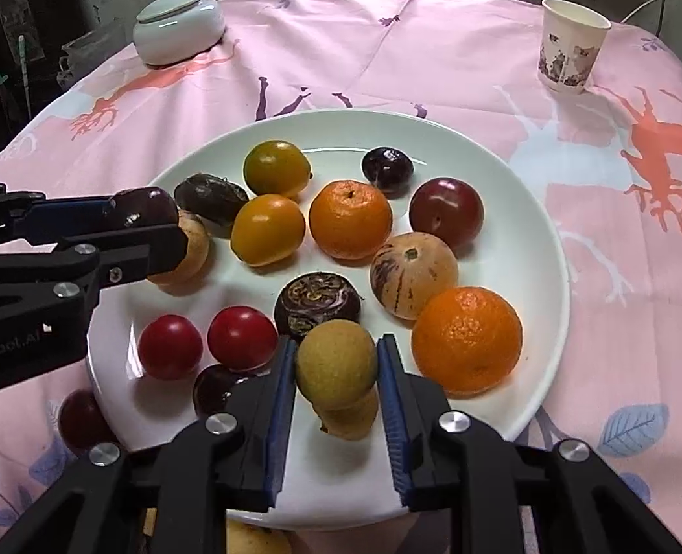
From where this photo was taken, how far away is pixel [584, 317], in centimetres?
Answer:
18.7 centimetres
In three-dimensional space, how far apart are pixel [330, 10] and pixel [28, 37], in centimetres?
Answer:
148.5 centimetres
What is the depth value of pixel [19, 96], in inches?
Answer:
48.1 inches
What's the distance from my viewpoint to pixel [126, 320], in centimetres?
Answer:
20.2 centimetres
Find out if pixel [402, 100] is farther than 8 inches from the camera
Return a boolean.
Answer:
true
